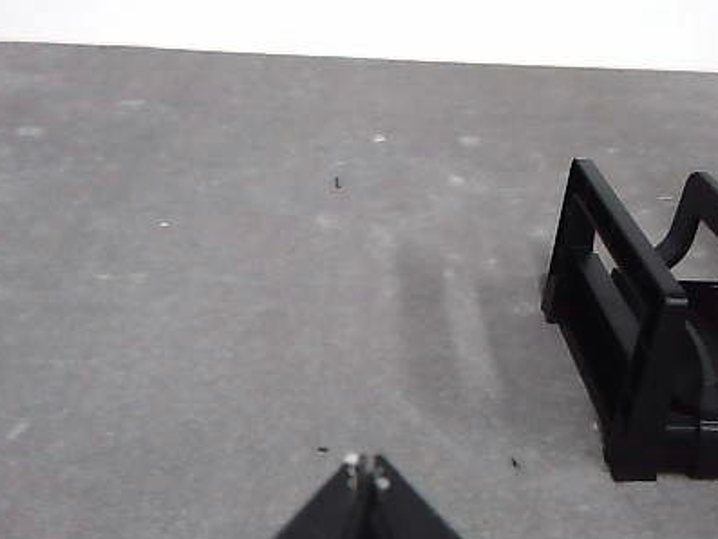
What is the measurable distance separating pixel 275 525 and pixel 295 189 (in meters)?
0.271

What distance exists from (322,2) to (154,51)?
0.155 m

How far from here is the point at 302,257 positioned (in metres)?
0.434

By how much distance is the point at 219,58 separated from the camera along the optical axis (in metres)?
0.731

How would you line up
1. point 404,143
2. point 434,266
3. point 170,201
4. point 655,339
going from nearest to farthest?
point 655,339 < point 434,266 < point 170,201 < point 404,143

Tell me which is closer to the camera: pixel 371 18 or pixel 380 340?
pixel 380 340

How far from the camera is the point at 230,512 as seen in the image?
278 mm

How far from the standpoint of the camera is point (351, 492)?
0.112 metres

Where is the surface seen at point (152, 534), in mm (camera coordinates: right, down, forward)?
(-68, 88, 268)

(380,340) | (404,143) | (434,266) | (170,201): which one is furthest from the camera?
(404,143)

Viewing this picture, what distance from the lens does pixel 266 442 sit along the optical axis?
309 millimetres

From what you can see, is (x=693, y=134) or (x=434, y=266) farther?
(x=693, y=134)

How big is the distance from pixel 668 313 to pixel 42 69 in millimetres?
576

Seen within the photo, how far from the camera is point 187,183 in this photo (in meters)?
0.505

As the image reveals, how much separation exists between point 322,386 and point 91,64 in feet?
1.549

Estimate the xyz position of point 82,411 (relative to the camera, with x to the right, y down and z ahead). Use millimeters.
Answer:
(-108, 56, 319)

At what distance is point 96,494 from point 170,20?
554mm

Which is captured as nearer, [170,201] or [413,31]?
[170,201]

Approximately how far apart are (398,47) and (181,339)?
1.558 ft

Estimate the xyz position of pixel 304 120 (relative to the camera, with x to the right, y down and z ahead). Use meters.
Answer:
(-0.040, -0.109, 0.610)

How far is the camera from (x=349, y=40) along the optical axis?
2.486 ft

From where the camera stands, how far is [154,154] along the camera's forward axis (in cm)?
54.1

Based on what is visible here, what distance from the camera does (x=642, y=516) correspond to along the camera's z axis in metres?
0.286
